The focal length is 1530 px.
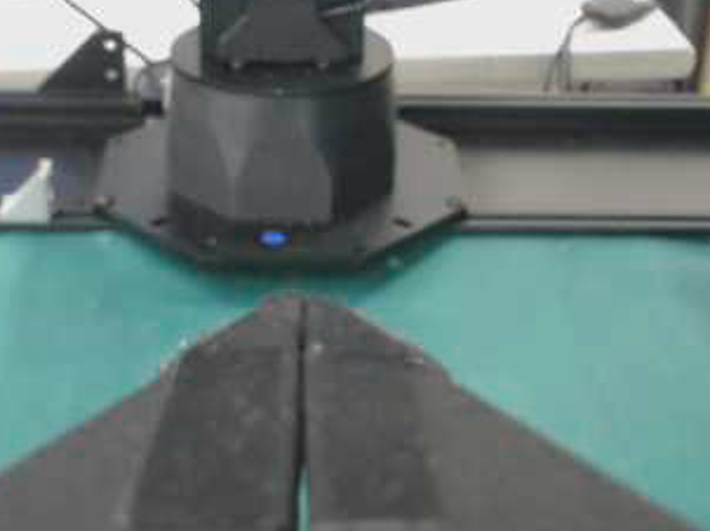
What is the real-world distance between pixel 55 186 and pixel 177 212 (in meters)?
0.093

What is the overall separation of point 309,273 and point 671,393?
193mm

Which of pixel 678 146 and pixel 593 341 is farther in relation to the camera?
pixel 678 146

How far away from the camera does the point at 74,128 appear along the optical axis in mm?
924

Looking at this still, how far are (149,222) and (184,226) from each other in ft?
0.063

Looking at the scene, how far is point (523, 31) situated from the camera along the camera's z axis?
3.912ft

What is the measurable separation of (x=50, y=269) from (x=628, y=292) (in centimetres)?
29.3

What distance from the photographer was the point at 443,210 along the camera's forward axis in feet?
2.668

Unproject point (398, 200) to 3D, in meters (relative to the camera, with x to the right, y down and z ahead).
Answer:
(0.023, -0.035, 0.819)

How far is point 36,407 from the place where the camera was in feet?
2.191

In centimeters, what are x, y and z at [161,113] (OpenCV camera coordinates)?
(-12.0, -9.3, 94.0)

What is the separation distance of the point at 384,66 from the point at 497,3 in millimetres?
486

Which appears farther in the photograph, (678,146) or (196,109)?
(678,146)

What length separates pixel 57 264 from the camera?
780 millimetres

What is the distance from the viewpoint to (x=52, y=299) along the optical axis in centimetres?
74.9

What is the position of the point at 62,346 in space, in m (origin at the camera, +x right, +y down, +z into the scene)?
(-0.137, 0.038, 0.713)

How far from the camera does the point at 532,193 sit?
868mm

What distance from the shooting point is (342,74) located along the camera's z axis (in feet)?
2.537

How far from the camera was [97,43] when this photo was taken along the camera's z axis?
3.155ft

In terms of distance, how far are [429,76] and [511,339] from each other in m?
0.460
